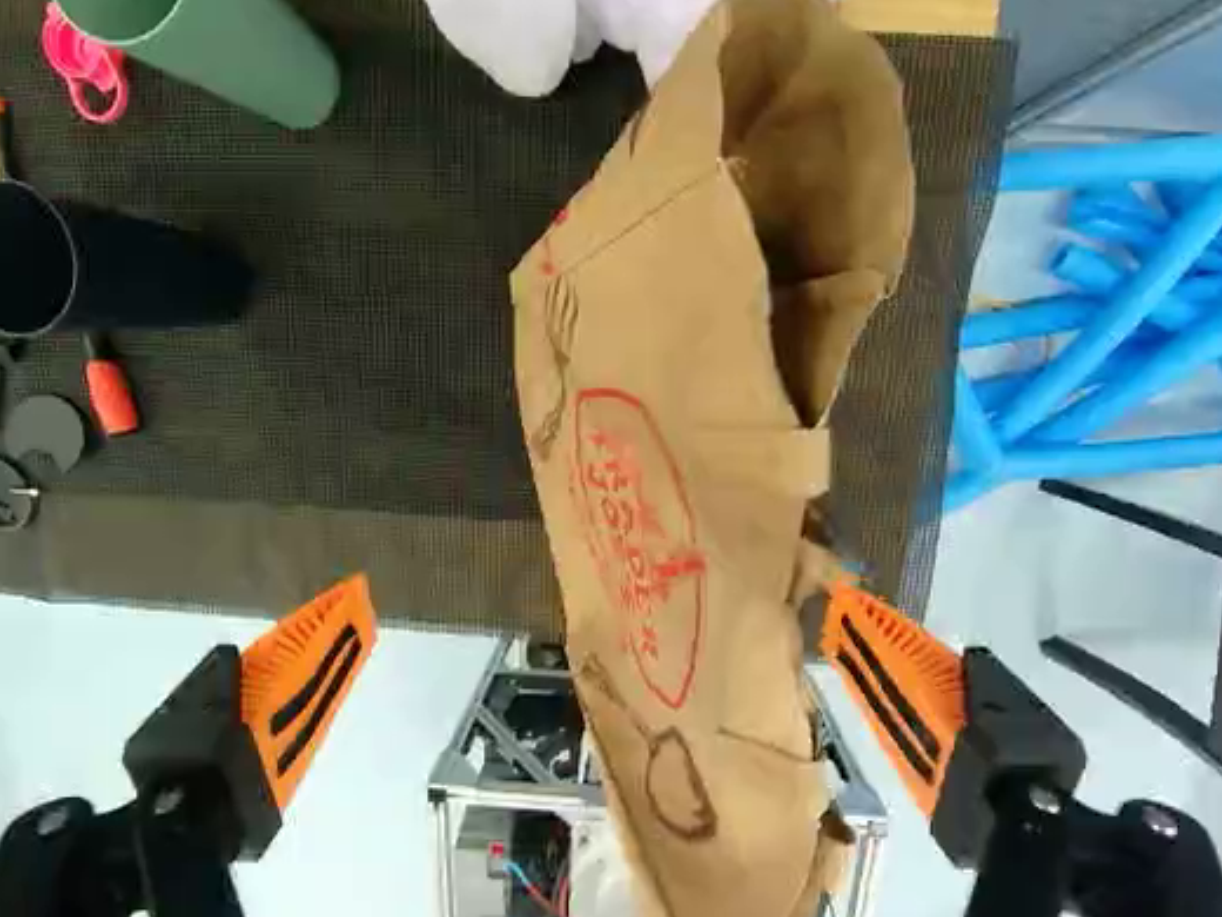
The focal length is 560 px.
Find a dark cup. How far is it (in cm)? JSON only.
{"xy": [38, 266], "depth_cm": 35.8}
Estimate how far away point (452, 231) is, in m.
0.450
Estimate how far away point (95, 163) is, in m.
0.456
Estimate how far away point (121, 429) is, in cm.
48.7
